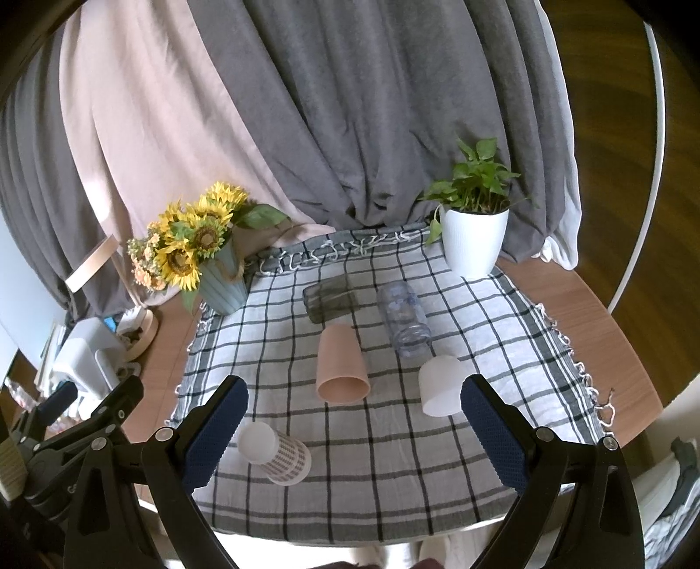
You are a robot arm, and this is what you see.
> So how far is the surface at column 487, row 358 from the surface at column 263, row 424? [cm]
33.8 cm
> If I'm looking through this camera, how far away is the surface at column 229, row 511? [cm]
26.4 cm
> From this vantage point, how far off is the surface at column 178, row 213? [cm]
41.2 cm
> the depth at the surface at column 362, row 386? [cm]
36.8 cm
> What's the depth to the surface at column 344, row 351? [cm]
37.5 cm
